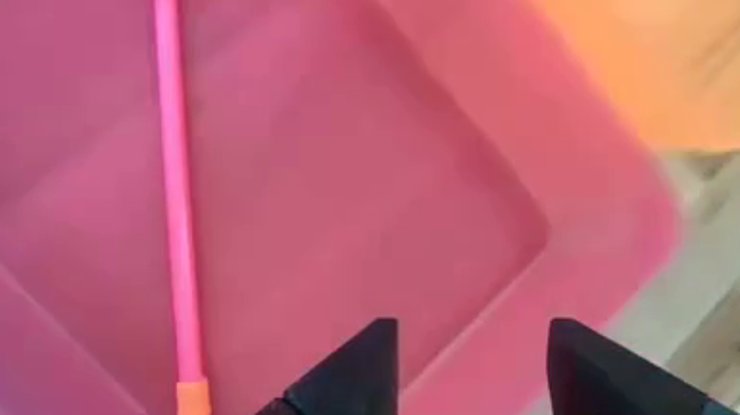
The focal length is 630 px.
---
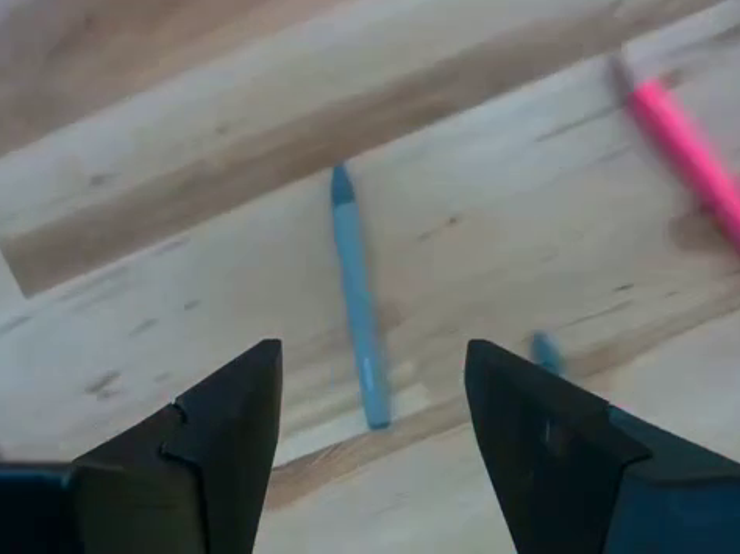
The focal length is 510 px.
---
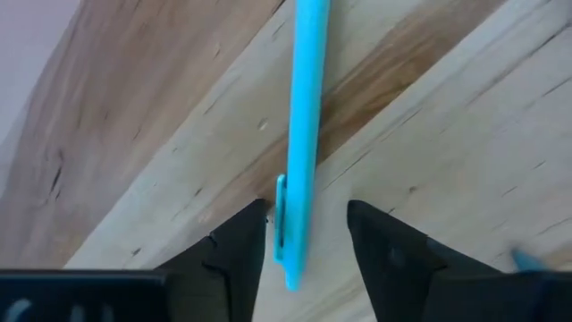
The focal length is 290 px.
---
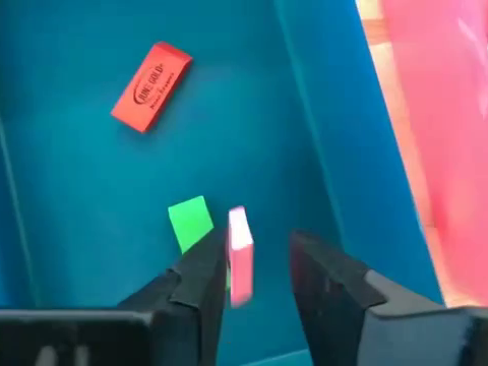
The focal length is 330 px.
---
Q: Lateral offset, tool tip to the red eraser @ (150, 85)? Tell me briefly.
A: Roughly 5.4 cm left.
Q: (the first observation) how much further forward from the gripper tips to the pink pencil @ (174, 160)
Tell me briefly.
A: Approx. 12.2 cm.
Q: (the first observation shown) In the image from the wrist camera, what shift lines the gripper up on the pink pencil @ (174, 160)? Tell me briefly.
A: I'd say 10.1 cm left and 0.7 cm up.
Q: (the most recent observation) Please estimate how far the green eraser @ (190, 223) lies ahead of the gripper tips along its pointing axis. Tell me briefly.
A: It's 5.8 cm.
